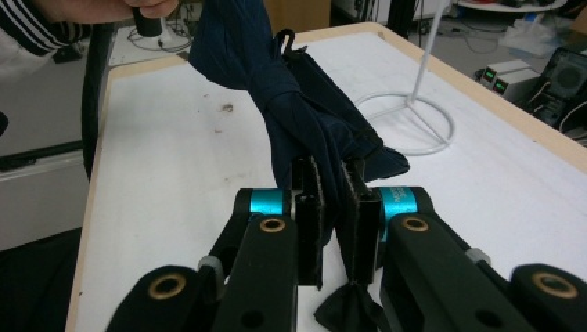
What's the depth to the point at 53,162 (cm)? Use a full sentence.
The z-distance from the camera to the point at 53,162 is 127.2 centimetres.

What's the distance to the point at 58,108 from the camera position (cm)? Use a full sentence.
Seen from the camera, the point at 58,108 lies at a depth of 160.6 centimetres.

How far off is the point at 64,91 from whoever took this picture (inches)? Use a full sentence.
Measured from the camera, the point at 64,91 is 68.5 inches away.

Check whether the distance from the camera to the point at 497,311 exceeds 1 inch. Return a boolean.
true

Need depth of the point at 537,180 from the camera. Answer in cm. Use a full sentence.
The estimated depth of the point at 537,180 from the camera is 31.9 centimetres.

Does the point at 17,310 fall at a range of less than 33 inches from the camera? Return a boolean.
true

